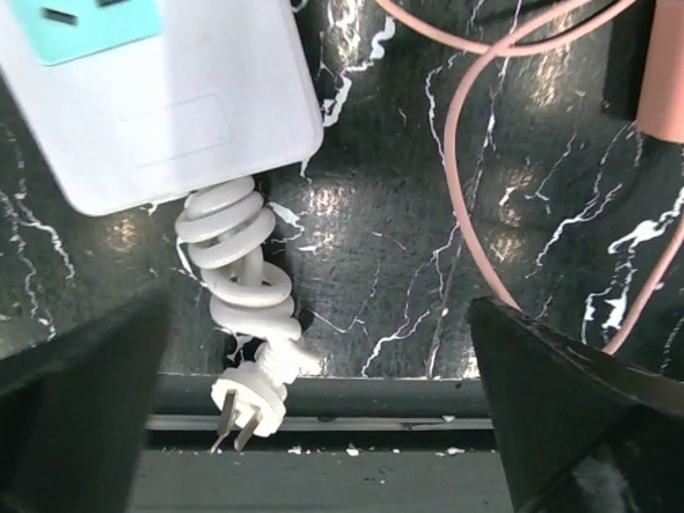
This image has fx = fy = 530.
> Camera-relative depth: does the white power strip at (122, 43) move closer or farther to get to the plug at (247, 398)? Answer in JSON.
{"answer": "farther"}
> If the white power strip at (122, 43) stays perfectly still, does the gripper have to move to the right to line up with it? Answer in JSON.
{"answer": false}
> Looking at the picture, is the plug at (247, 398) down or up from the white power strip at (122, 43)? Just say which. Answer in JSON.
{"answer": "down"}
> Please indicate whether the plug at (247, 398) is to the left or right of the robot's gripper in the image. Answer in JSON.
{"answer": "left"}
